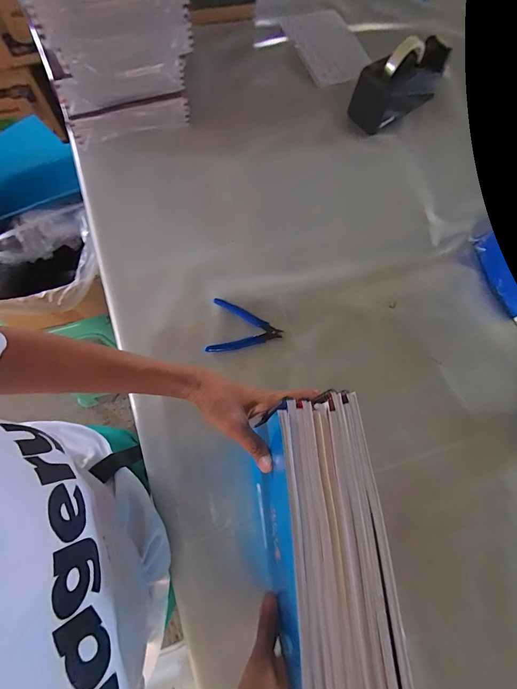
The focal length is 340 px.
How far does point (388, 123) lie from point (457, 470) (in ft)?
2.025

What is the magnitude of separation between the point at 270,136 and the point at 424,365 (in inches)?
19.20

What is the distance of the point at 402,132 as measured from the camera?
651 millimetres

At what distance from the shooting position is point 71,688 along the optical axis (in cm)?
18.8

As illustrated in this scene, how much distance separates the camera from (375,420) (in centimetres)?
51.1

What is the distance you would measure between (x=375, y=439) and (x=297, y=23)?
840mm

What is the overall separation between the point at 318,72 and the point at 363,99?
0.417 feet

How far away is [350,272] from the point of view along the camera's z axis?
0.579 m

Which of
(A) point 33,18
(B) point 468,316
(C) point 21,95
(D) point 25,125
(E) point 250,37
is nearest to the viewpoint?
(A) point 33,18

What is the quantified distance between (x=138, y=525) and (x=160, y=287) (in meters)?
0.340

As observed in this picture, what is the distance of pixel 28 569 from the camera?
0.192 m

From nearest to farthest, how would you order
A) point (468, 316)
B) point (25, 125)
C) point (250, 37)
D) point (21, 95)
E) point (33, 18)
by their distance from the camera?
point (33, 18) → point (468, 316) → point (25, 125) → point (250, 37) → point (21, 95)

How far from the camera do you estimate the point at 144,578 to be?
1.165 ft

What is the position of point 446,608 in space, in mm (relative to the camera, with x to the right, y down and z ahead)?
(240, 338, 439)

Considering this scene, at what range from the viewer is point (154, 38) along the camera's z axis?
50.0 centimetres

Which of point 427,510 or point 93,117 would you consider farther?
point 93,117

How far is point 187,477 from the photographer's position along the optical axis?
47.9cm

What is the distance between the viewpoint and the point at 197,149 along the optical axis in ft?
2.069

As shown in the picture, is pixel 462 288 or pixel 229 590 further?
pixel 462 288

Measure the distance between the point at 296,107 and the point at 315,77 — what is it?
84mm

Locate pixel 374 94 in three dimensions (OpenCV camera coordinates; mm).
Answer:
(206, -444, 610)

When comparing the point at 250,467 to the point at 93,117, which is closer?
the point at 250,467

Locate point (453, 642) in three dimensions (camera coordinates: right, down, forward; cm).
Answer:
(24.3, 37.1, 42.7)
